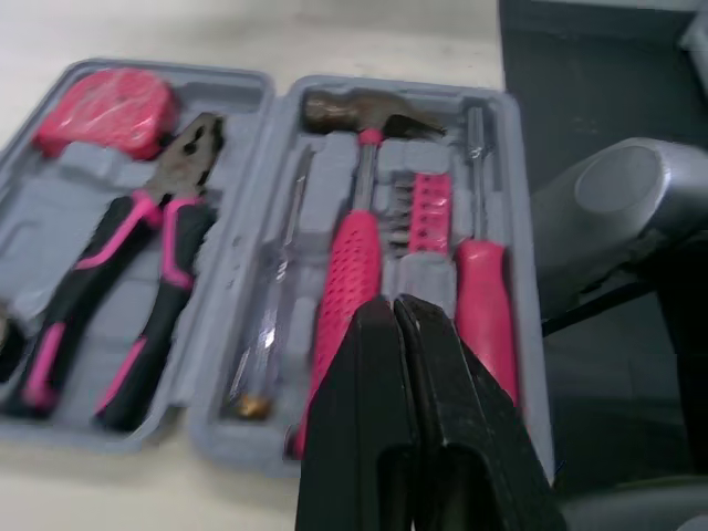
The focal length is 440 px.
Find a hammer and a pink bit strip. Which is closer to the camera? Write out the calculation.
Hammer: pixel (372, 113), depth ≈ 22.0 cm
Pink bit strip: pixel (38, 393), depth ≈ 14.8 cm
Compare the depths: 14.8 < 22.0
Closer to the camera: pink bit strip
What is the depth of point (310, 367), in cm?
16.1
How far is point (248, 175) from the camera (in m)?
0.197
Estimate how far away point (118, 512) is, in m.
0.145
